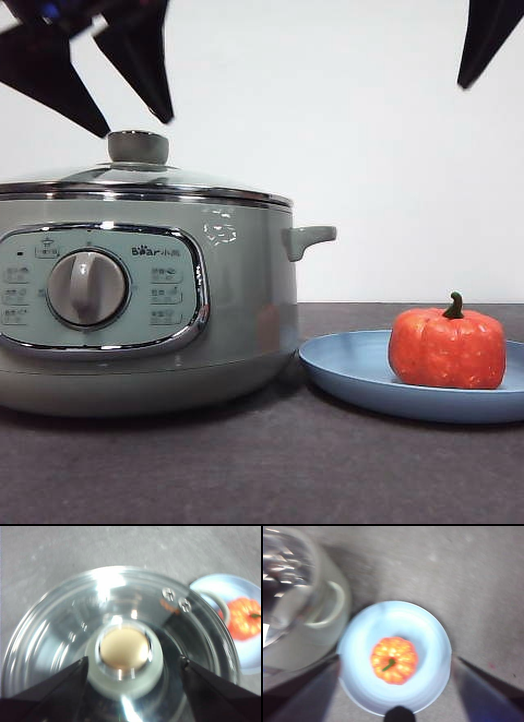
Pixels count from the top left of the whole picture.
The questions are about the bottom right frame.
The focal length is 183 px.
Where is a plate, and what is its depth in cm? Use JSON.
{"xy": [426, 632], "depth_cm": 34.4}
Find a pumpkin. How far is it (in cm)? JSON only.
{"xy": [393, 660], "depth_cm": 28.1}
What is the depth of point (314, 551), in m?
0.267
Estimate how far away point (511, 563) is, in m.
0.370
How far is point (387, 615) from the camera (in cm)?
36.3
